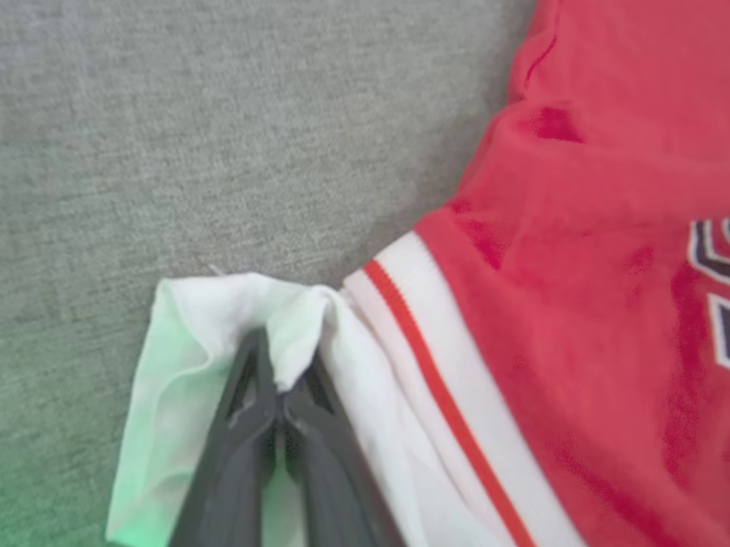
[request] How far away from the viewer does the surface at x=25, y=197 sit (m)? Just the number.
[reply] 0.097
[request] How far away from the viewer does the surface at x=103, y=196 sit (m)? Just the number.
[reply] 0.104
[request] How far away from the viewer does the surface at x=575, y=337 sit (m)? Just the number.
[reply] 0.128
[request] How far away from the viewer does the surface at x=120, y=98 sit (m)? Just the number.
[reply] 0.112
